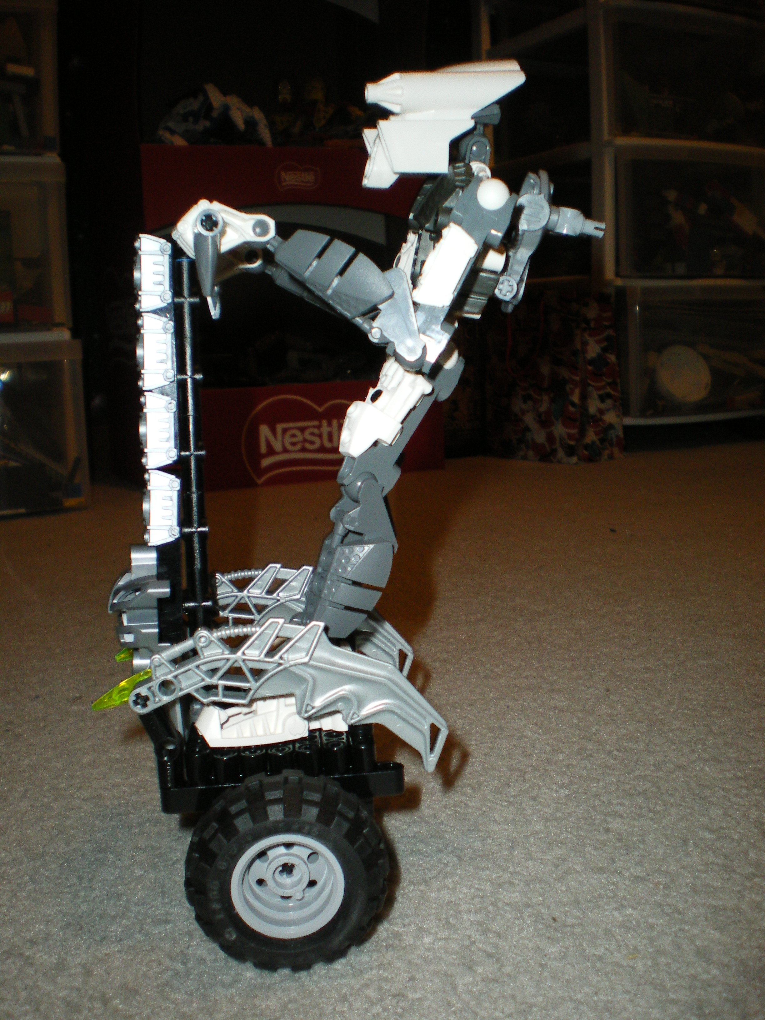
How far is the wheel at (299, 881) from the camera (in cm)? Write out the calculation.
Edge pixels: (184, 867), (389, 867)
Real size ≈ 5.7 cm
Apparent size = 389 - 184 = 205 px
Focal length ≈ 1060 px
Distance = focal length * real size / apparent size = 1060 * 5.7 / 205 = 29.5 cm
